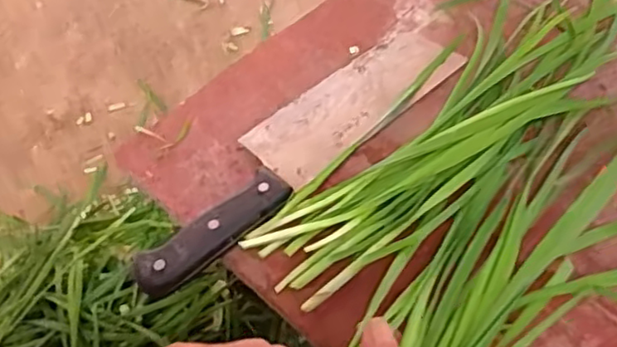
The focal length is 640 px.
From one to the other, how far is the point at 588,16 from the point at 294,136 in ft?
0.856

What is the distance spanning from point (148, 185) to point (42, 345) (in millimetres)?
248

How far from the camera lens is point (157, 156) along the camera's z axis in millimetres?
479

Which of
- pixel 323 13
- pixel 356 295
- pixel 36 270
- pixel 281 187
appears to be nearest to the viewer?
pixel 356 295

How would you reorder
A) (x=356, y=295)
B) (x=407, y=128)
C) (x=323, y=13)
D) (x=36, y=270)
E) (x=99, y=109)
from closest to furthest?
(x=356, y=295) → (x=407, y=128) → (x=323, y=13) → (x=36, y=270) → (x=99, y=109)

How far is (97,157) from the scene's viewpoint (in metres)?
0.931

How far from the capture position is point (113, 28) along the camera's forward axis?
1.100 meters

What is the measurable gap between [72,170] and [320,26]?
0.533m

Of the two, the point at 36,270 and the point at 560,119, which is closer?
the point at 560,119

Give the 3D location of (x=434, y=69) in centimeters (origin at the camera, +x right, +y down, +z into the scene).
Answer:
(9.9, -8.2, 50.1)

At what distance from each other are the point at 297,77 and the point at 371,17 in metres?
0.095

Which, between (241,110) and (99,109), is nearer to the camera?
(241,110)

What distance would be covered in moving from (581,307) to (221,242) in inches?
8.68

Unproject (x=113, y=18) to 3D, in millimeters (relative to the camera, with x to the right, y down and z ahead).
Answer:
(-339, -269, 1111)

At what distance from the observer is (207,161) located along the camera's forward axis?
47.2 centimetres

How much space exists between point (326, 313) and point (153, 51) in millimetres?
785

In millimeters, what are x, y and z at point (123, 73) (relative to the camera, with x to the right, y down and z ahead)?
(-299, -162, 1035)

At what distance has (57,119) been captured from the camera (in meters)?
0.987

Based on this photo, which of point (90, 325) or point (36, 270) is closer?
point (90, 325)

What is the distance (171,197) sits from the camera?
45.5cm

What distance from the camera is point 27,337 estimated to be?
60.9 centimetres

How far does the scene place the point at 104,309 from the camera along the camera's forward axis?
1.984 feet

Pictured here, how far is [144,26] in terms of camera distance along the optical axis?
1102 millimetres
